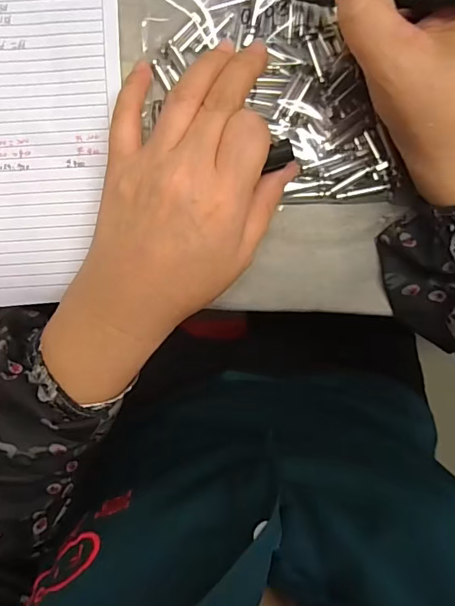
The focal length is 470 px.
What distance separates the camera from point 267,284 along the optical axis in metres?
0.260

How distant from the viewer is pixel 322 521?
0.215 m

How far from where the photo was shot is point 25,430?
0.722 feet

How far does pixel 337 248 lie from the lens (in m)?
0.261

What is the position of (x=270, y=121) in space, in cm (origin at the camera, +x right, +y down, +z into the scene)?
(2.1, -9.3, 23.2)

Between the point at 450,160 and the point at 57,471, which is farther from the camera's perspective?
the point at 57,471

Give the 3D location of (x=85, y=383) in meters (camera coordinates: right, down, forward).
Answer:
(-0.067, 0.037, 0.220)

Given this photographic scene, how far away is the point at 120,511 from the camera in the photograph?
22.6 centimetres

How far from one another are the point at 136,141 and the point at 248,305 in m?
0.106

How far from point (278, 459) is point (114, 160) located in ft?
0.574

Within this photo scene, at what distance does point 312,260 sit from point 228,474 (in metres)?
0.119

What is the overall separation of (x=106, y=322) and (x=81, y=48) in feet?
0.459

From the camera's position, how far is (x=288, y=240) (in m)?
0.256

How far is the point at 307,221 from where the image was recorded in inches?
10.07

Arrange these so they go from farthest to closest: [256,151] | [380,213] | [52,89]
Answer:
[380,213] > [52,89] > [256,151]

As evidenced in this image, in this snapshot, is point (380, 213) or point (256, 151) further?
point (380, 213)

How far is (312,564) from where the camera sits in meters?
0.198

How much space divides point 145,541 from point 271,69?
229 millimetres

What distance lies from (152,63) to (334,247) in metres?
0.137

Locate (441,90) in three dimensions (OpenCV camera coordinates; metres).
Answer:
(0.083, -0.084, 0.182)

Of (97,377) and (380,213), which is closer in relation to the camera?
(97,377)

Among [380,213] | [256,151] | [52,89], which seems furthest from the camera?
[380,213]

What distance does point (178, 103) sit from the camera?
203mm
